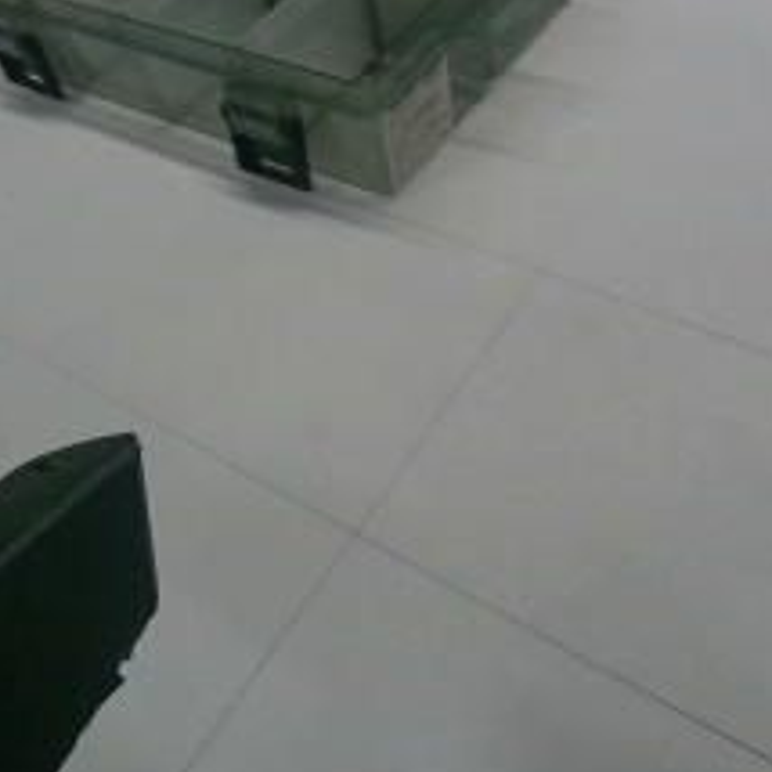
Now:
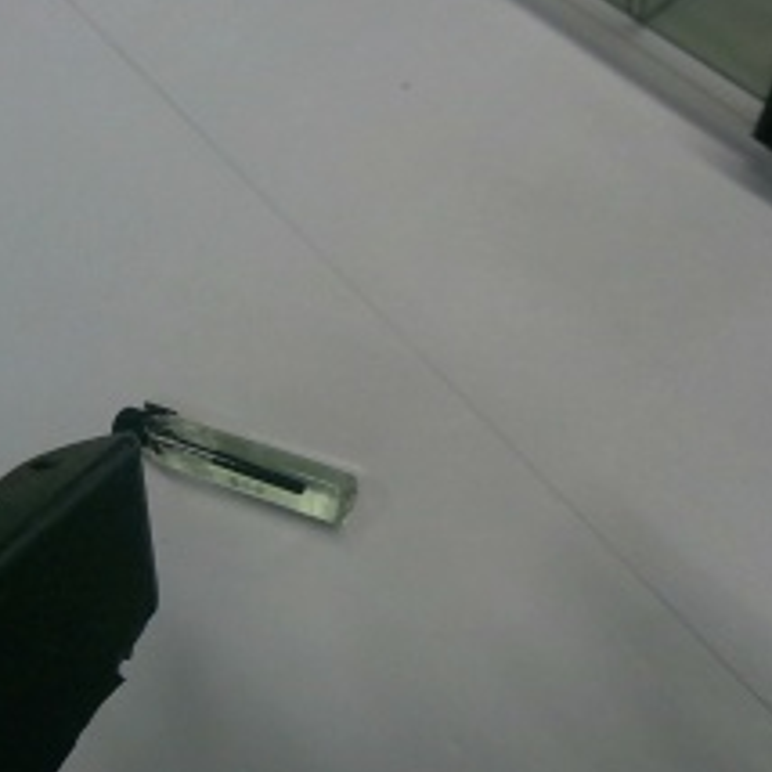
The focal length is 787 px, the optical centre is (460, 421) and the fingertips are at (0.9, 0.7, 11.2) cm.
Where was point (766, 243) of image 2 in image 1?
[260, 229]
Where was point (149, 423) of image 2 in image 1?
out of view
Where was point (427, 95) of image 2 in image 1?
[28, 195]
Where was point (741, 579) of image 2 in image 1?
[252, 421]
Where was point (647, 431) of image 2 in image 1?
[188, 355]
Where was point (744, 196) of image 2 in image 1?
[247, 207]
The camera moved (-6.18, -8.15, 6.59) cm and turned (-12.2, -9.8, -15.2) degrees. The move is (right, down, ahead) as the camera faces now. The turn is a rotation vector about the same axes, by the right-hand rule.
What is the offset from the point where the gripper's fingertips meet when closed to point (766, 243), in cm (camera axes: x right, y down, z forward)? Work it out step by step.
Same point in image 1: (260, 229)
Lens distortion: small
Corrected for the turn = (260, 229) rotated by (12.2, 9.8, 15.2) degrees = (470, 15)
Parallax in x = 470 − 766 = -296 px
Pixels from centre = 470 − 460 = 10 px
Depth = (focal length × move right − pixels from centre × move ahead) / parallax = (787 × (-6.18) − 10 × 6.59) / (-296) = (-4863.66 − 65.9) / (-296) = -4929.56 / (-296) = 16.7 cm
Right of the camera = (x − centre x) × depth / focal length = (766 − 460) × 16.7 / 787 = 6.5 cm
Down from the camera = (y − centre y) × depth / focal length = (243 − 421) × 16.7 / 787 = -3.8 cm
Offset = (right, down, depth) − fingertips = (6.5, -3.8, 16.7) − (0.9, 0.7, 11.2) = (5.6, -4.5, 5.5) cm
Between the fingers? no
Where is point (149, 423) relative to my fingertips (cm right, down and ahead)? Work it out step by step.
Same point in image 1: out of view, so can't triangulate
Estimated depth ≈ 15.9 cm
Right of the camera = (x − centre x) × depth / focal length = (149 − 460) × 15.9 / 787 = -6.3 cm
Down from the camera = (y − centre y) × depth / focal length = (423 − 421) × 15.9 / 787 = 0.0 cm
Offset = (right, down, depth) − fingertips = (-6.3, 0.0, 15.9) − (0.9, 0.7, 11.2) = (-7.2, -0.7, 4.7) cm
Between the fingers? no
